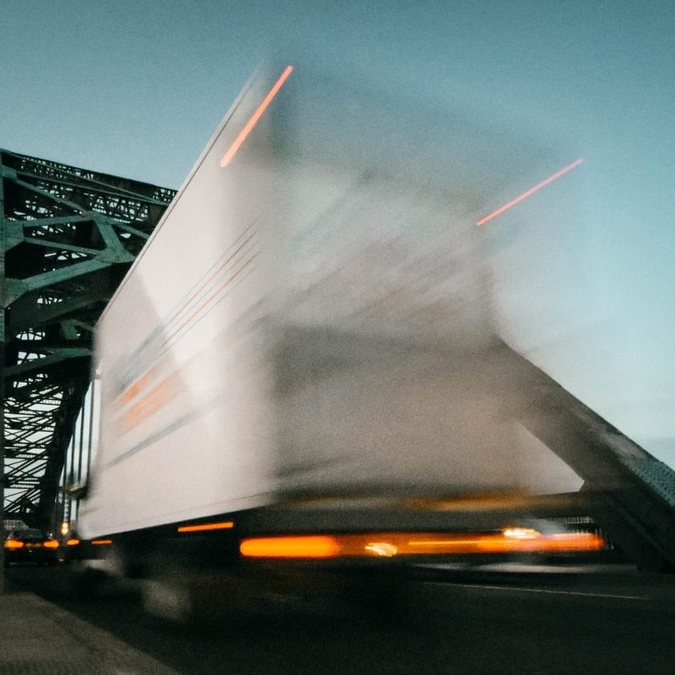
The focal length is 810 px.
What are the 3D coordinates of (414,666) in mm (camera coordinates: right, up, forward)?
(476, -2035, 5039)

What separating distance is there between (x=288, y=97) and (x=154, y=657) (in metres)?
3.81

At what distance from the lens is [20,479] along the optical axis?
44.5 m

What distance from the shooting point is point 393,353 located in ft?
15.5

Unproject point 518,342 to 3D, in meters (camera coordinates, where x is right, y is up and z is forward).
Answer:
(1.13, -0.03, 5.06)

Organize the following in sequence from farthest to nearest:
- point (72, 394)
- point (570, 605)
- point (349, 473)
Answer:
1. point (72, 394)
2. point (570, 605)
3. point (349, 473)

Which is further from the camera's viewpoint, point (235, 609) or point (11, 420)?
point (11, 420)

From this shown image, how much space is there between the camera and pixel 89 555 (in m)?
9.41

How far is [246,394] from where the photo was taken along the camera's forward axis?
15.7 ft

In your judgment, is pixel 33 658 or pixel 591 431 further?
pixel 591 431

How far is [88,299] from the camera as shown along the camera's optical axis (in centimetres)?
1967

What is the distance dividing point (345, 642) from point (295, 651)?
51 cm

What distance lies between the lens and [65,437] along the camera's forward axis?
39.9 m

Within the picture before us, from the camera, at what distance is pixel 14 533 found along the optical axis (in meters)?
28.0

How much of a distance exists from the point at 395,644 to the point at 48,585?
37.0 ft

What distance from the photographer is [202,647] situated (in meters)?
5.93

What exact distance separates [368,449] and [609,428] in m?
7.10

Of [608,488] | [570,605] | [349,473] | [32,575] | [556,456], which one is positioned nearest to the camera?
[349,473]

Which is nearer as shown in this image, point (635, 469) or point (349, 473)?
point (349, 473)

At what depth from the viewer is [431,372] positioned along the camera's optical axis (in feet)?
15.7

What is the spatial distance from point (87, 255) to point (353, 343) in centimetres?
1794

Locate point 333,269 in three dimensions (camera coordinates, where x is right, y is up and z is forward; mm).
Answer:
(-20, 382, 4609)

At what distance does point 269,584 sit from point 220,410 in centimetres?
111
